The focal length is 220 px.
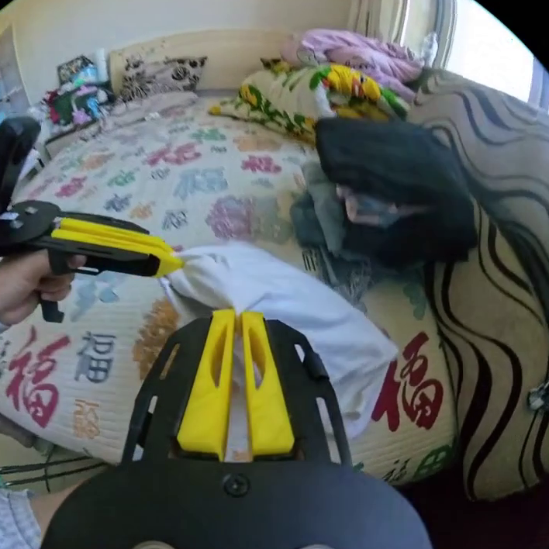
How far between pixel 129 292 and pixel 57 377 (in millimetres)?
230

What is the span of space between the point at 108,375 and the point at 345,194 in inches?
21.76

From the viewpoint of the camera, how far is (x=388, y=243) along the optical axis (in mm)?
417

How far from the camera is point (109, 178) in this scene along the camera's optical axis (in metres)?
0.631

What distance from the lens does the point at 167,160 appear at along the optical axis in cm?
71.5

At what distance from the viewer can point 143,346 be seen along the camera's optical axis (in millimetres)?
315

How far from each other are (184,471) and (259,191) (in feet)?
2.169

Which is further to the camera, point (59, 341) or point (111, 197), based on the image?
point (111, 197)

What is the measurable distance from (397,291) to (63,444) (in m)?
0.776

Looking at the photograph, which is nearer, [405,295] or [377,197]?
[377,197]

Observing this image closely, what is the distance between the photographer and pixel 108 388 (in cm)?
26.1

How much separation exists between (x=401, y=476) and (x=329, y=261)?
468 mm

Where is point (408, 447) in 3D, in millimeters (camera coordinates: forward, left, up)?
(278, -264, -294)

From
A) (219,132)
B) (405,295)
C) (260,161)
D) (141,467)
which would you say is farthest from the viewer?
(219,132)

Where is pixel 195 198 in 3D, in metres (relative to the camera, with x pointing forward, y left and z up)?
(0.570, 0.212, 0.216)

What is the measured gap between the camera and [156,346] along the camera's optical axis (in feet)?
1.047

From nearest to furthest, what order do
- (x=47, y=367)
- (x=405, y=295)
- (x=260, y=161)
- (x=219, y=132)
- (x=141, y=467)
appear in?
(x=141, y=467)
(x=47, y=367)
(x=405, y=295)
(x=260, y=161)
(x=219, y=132)

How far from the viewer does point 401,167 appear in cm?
34.4

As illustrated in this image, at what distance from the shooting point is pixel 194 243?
467mm

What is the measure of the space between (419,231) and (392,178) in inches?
4.89

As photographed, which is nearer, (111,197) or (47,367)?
(47,367)

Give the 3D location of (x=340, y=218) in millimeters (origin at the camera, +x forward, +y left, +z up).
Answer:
(473, -144, 125)

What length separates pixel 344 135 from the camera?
398mm
